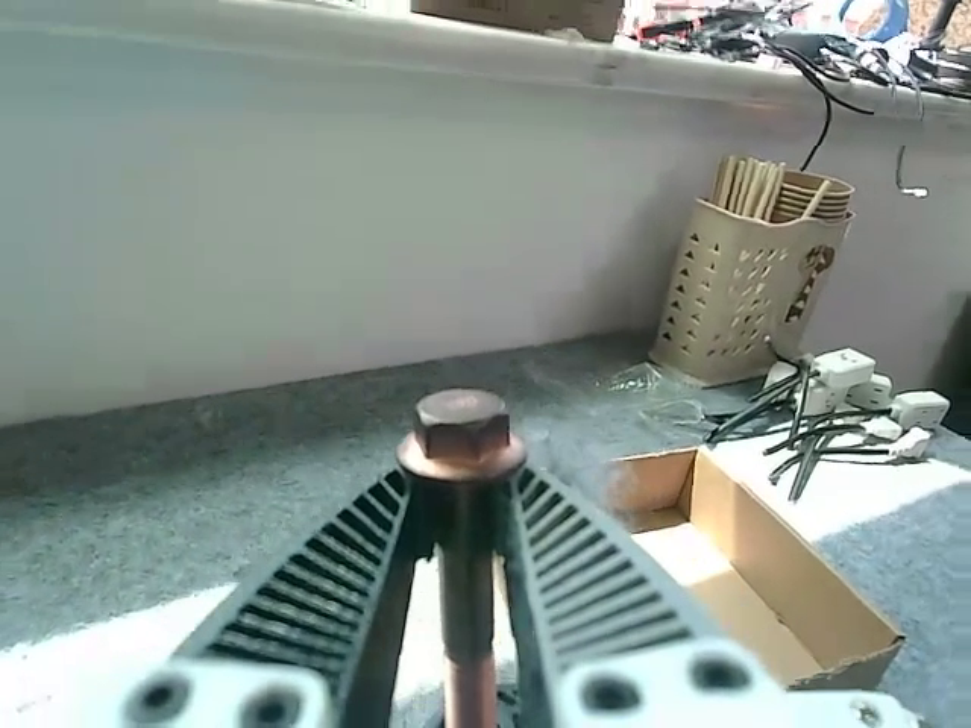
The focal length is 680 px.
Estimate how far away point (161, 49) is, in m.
0.38
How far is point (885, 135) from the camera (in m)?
0.73
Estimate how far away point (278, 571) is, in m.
0.10
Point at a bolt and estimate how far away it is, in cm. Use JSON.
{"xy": [460, 423], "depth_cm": 10.4}
